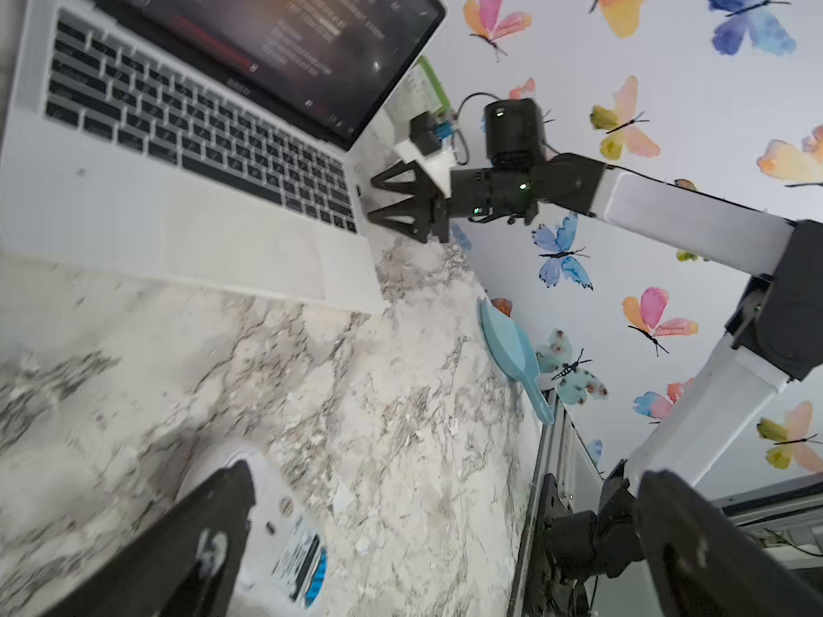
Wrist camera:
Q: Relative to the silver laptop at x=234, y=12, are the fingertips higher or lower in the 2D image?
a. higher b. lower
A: b
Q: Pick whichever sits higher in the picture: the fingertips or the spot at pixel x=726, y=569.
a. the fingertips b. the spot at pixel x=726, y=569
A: a
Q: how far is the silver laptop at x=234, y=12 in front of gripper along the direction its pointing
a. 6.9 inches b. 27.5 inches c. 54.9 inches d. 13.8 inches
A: d
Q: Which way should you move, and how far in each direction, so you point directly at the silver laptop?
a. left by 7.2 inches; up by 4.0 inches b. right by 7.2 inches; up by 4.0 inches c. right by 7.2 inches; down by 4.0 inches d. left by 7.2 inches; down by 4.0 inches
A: a
